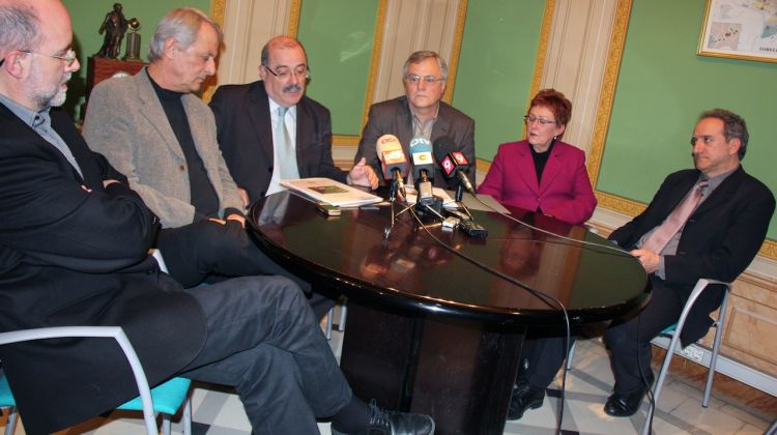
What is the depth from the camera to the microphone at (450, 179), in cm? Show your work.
Opposite edges: (442, 135), (457, 190)
True span across the view ≈ 21.7 cm
Span in the image = √((457 − 442)² + (190 − 135)²) = 57 px
Focal length ≈ 680 px
Distance from the camera = focal length × true span / span in the image = 680 × 21.7 / 57 = 258.9 cm
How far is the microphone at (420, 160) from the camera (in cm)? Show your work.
Opposite edges: (412, 139), (417, 184)
True span across the view ≈ 16.7 cm
Span in the image = √((417 − 412)² + (184 − 139)²) = 45 px
Distance from the camera = focal length × true span / span in the image = 680 × 16.7 / 45 = 252.4 cm
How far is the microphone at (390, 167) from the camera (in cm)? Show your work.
Opposite edges: (386, 134), (405, 200)
True span across the view ≈ 25.8 cm
Span in the image = √((405 − 386)² + (200 − 134)²) = 69 px
Distance from the camera = focal length × true span / span in the image = 680 × 25.8 / 69 = 254.3 cm
